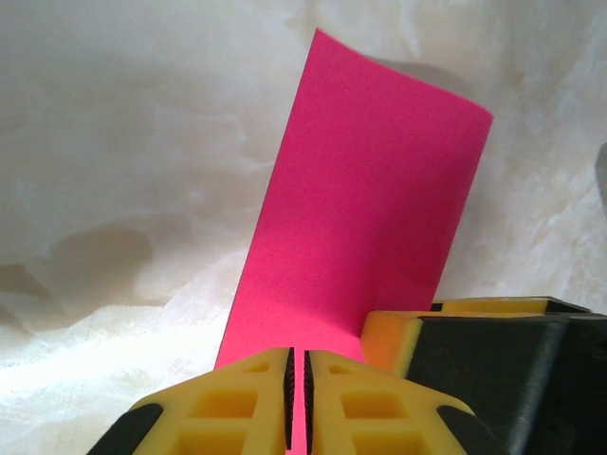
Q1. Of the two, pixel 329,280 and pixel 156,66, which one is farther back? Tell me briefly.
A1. I'd go with pixel 329,280.

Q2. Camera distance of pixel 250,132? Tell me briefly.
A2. Roughly 11.9 centimetres.

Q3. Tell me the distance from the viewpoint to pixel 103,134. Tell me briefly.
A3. About 9.6 centimetres.

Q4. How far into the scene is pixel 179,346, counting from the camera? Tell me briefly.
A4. Around 12.3 centimetres.

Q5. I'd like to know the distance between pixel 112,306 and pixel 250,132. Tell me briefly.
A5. About 6.7 centimetres apart.

